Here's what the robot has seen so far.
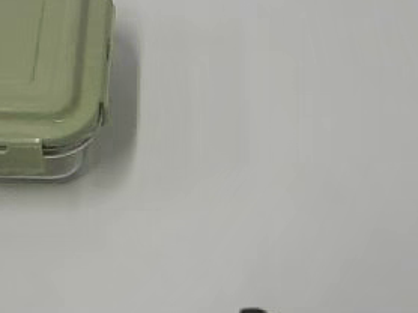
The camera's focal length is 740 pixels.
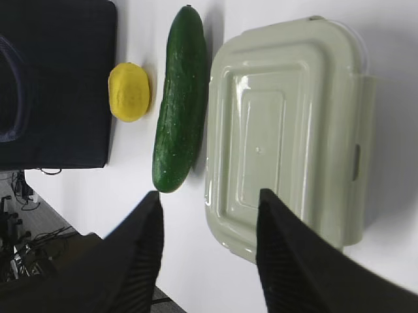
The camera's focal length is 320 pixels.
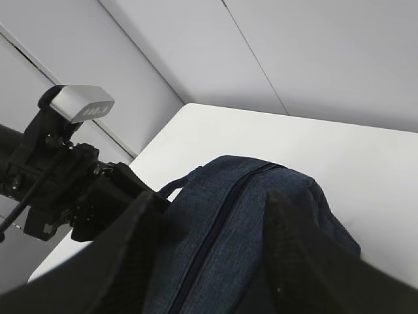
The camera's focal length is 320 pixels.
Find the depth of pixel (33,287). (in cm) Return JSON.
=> {"answer_cm": 6.4}
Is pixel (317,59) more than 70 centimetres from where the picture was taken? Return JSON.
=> {"answer": false}
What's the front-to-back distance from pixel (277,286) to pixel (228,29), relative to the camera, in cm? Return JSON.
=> {"answer_cm": 50.7}
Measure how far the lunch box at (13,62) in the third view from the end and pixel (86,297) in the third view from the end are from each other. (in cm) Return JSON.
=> {"answer_cm": 13.0}
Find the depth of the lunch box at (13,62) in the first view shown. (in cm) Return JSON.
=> {"answer_cm": 38.6}
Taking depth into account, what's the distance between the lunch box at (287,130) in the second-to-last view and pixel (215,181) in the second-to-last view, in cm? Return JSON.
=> {"answer_cm": 6.6}
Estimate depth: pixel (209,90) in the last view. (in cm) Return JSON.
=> {"answer_cm": 87.0}
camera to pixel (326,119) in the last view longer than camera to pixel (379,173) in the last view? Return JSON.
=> {"answer": true}
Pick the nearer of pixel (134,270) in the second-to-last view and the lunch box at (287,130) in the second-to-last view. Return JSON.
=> {"answer": "pixel (134,270) in the second-to-last view"}
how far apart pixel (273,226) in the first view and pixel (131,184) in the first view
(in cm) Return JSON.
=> {"answer_cm": 8.1}
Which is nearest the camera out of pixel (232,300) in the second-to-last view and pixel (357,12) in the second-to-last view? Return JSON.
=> {"answer": "pixel (357,12) in the second-to-last view"}
